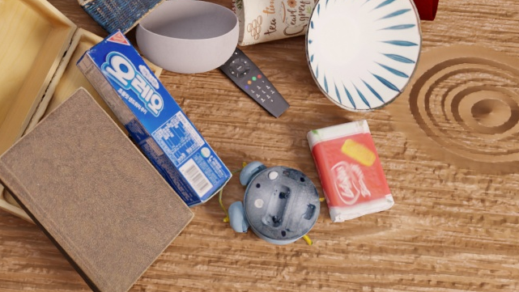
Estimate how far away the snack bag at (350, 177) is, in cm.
91.5
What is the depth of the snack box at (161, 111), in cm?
89.7
